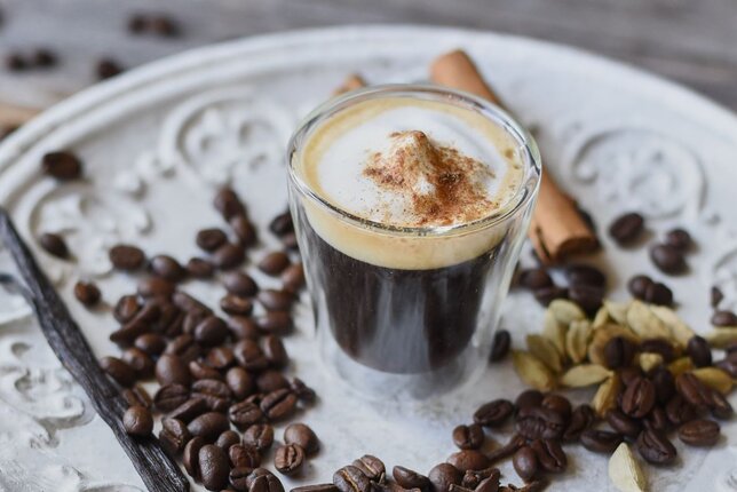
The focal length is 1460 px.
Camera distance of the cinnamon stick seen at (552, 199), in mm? 420 millimetres.
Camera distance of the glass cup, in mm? 366 millimetres.
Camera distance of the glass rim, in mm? 386 millimetres.
